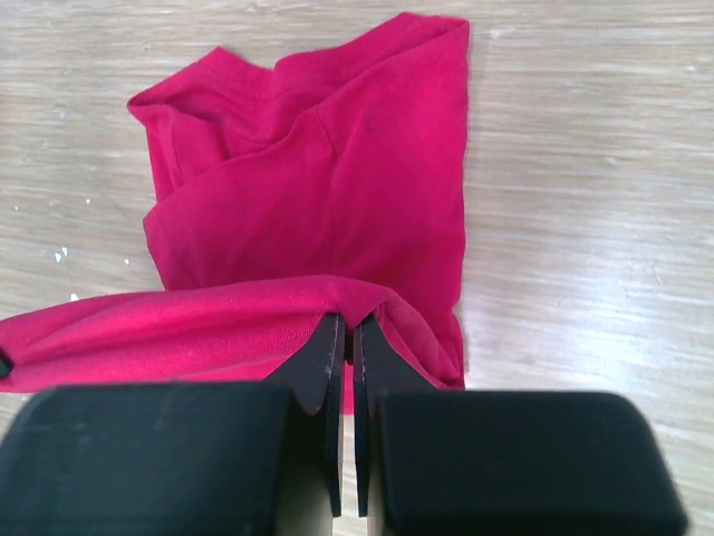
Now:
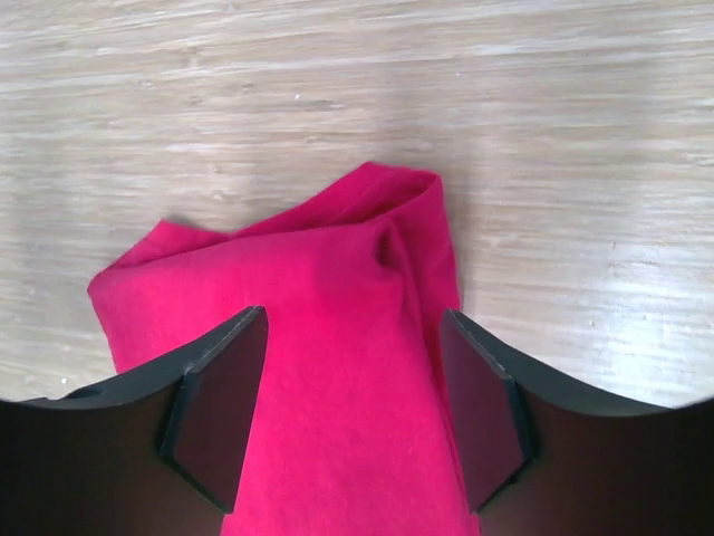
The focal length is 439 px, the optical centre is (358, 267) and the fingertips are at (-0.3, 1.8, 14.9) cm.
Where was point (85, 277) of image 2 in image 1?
[119, 96]
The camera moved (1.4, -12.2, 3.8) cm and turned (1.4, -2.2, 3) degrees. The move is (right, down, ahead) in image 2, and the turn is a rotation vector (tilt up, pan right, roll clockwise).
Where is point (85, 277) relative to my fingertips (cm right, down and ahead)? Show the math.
Match in image 1: (119, 96)
Lens distortion: small
With the camera's turn undone = (119, 96) rotated by (-1.4, 2.2, -3) degrees = (134, 123)
Shift in y = 123 - 277 = -154 px
Pixels from centre = 123 - 267 = -144 px
Depth = (focal length * move down - pixels from centre * move ahead) / shift = (439 * (-12.2) - (-144) * 3.8) / (-154) = (-5355.8 - (-547.2)) / (-154) = -4808.6 / (-154) = 31.2 cm
Right of the camera ≈ -19.7 cm
Down from the camera ≈ 0.7 cm
From the fingertips = (right, down, depth) - fingertips = (-19.7, 0.7, 31.2) - (-0.3, 1.8, 14.9) = (-19.4, -1.1, 16.3) cm
Would the fingertips close on that exact spot? no
